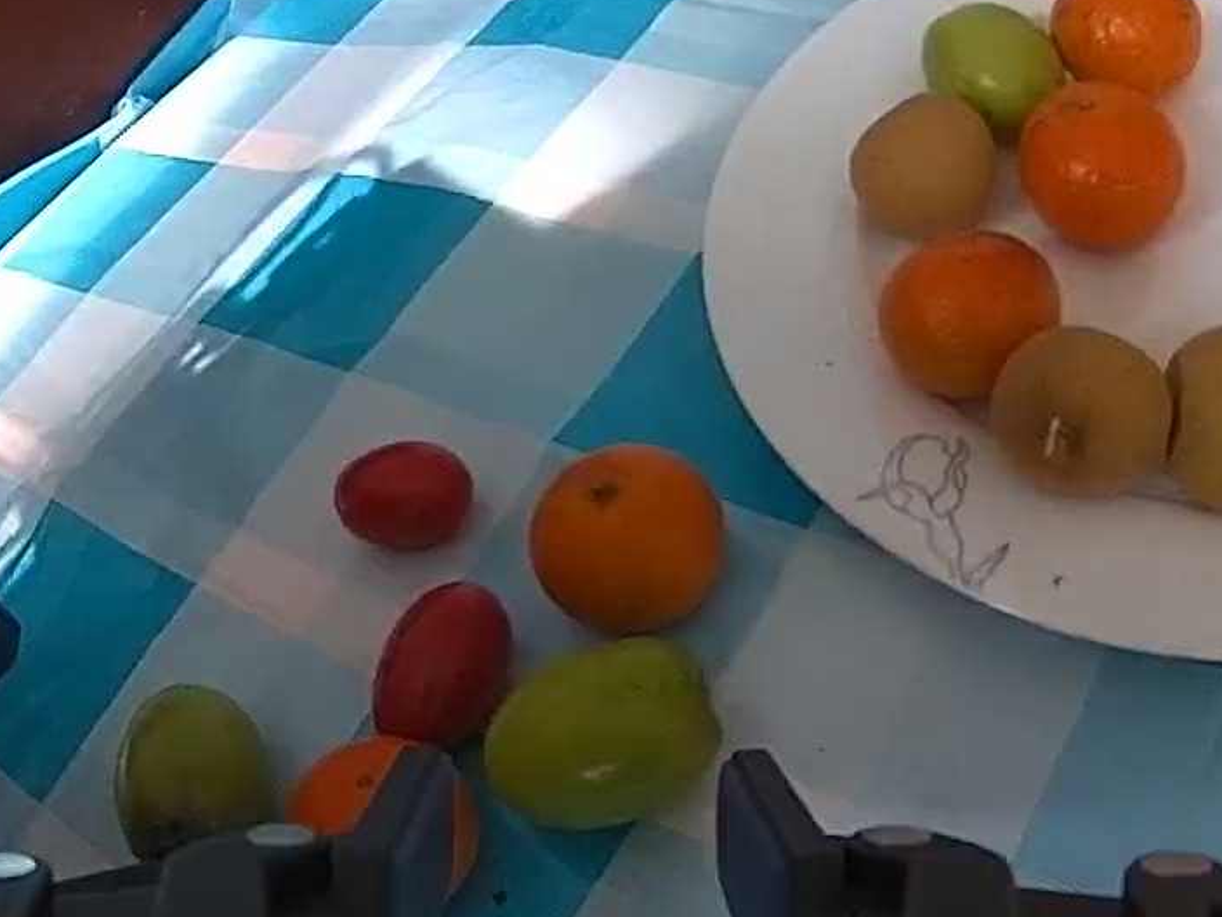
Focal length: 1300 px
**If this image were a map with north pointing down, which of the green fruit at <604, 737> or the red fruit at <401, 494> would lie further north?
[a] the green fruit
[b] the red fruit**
a

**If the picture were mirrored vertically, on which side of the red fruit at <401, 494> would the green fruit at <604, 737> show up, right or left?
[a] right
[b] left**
a

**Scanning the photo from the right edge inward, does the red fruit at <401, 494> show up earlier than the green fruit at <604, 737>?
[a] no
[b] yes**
a

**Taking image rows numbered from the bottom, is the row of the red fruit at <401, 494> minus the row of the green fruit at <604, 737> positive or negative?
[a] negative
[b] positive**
b

